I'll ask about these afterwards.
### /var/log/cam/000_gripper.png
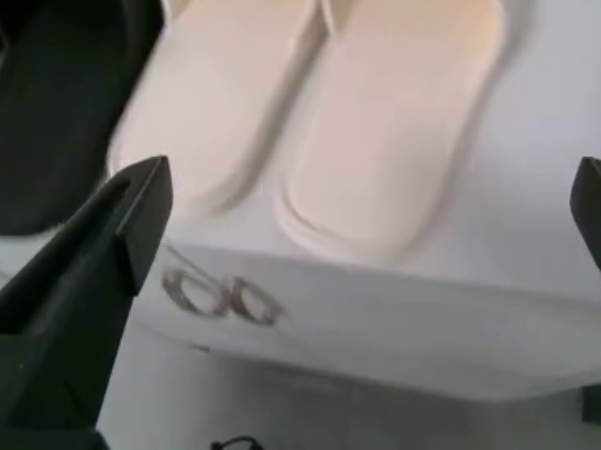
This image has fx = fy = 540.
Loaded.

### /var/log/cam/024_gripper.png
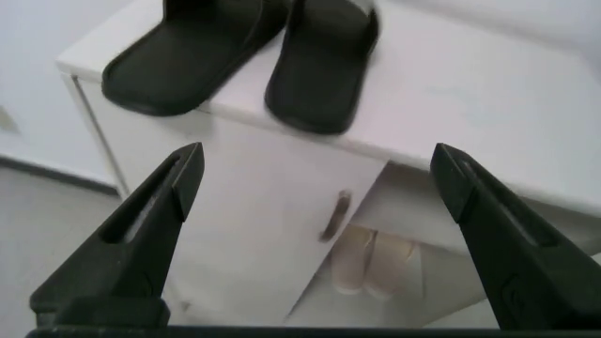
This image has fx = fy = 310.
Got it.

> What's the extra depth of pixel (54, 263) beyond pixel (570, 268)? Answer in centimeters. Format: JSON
{"value_cm": 65.0}
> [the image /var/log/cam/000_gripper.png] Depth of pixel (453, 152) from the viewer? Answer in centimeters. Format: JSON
{"value_cm": 28.4}
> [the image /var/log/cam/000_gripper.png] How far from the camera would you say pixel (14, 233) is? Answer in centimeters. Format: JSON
{"value_cm": 31.2}
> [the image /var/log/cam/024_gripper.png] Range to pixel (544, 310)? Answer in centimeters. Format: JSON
{"value_cm": 6.8}
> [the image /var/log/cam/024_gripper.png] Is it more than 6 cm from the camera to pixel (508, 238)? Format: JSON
{"value": true}
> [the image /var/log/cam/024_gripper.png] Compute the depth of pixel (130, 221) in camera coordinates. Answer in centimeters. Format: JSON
{"value_cm": 8.1}
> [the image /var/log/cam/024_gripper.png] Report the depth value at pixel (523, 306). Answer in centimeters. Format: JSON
{"value_cm": 7.4}
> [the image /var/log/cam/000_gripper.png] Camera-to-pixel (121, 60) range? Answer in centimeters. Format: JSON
{"value_cm": 34.1}
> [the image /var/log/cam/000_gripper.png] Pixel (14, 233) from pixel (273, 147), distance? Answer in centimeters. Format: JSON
{"value_cm": 15.3}
